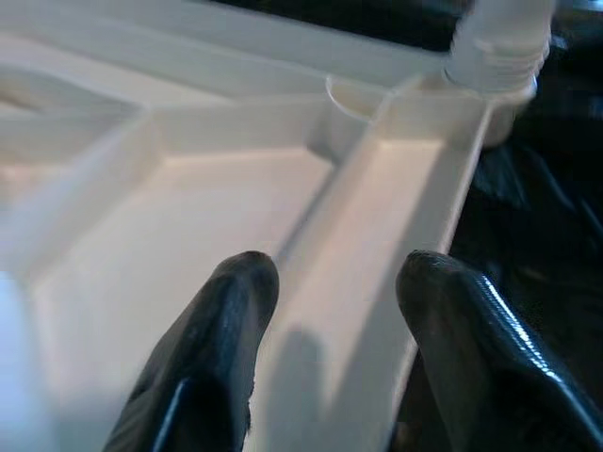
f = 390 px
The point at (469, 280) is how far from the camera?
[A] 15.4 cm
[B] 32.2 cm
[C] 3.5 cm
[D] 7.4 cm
[D] 7.4 cm

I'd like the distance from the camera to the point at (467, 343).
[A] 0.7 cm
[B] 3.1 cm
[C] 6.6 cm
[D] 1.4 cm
[C] 6.6 cm

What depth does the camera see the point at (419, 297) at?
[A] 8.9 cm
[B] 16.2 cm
[A] 8.9 cm

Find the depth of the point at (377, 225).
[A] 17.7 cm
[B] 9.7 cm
[A] 17.7 cm

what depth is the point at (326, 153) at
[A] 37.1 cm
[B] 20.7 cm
[B] 20.7 cm

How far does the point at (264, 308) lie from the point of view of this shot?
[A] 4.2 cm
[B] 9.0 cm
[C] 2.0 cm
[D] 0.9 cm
[B] 9.0 cm

